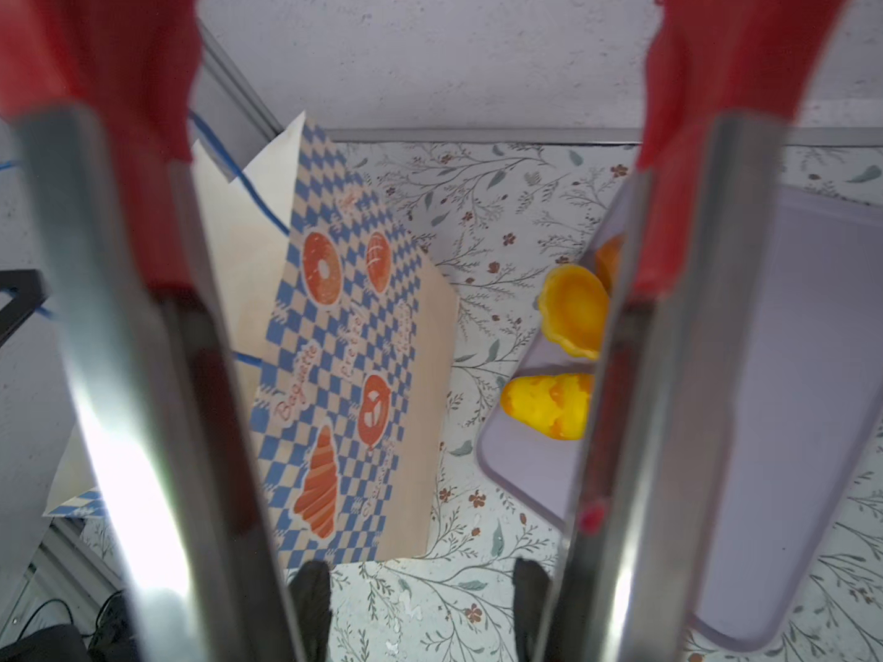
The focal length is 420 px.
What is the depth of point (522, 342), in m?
0.466
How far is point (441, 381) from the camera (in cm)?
45.8
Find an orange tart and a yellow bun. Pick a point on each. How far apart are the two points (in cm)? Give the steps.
Orange tart: at (575, 315), depth ≈ 40.0 cm
Yellow bun: at (545, 405), depth ≈ 39.2 cm
Gap in the image plane ≈ 8.6 cm
Depth gap = 40.0 - 39.2 = 0.8 cm
Straight-line distance = sqrt(gap in the image plane^2 + depth gap^2) = sqrt(8.6^2 + 0.8^2) = 8.6 cm
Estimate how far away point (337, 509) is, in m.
0.289
